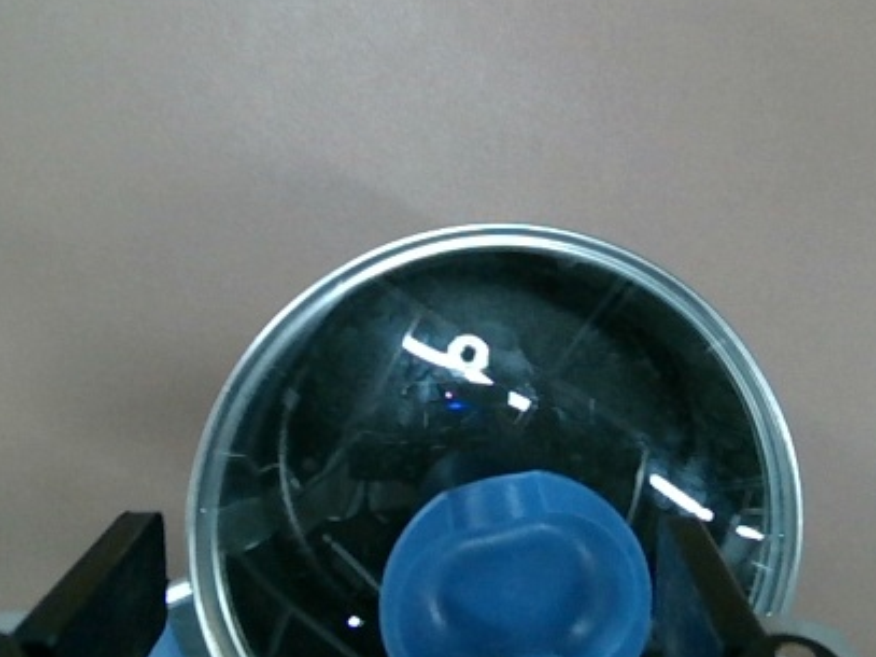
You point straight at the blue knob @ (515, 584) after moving 0.8 in to the right and 0.9 in down.
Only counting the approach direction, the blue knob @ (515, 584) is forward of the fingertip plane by 0.8 in.
